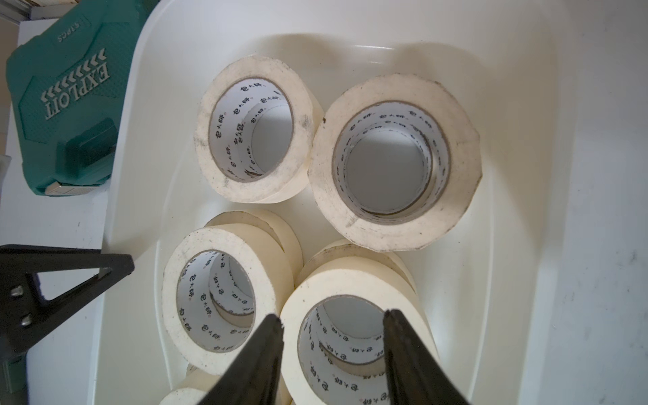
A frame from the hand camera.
> In the end effector's frame, what is the left/right and up/down move toward the teal tool case at <68, 71>?
The planar move that aligns the end effector with the teal tool case at <68, 71> is 315 millimeters to the left and 94 millimeters up.
> In the wrist camera image, what side-to-side and up-down translation aligns the tool tip with the art tape roll at <257, 91>?
For a straight-on approach to the art tape roll at <257, 91>, shift the end effector 64 millimeters to the left and 77 millimeters up.
> What's the approach distance from the fingertips to the teal tool case at <68, 71>?
Moving straight along its axis, the tool tip reaches the level of the teal tool case at <68, 71> after 244 millimeters.
